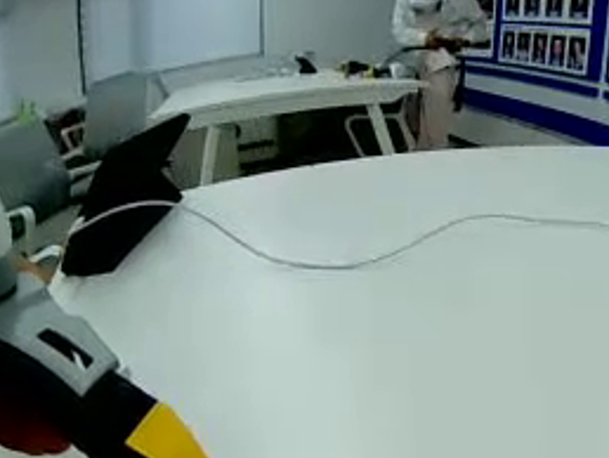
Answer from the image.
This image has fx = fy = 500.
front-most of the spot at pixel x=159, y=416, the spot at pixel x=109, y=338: the spot at pixel x=159, y=416
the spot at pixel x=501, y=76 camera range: 345.6 cm
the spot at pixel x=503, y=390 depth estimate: 25.1 cm
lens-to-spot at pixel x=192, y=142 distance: 265.3 cm
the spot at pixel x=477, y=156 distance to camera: 76.1 cm
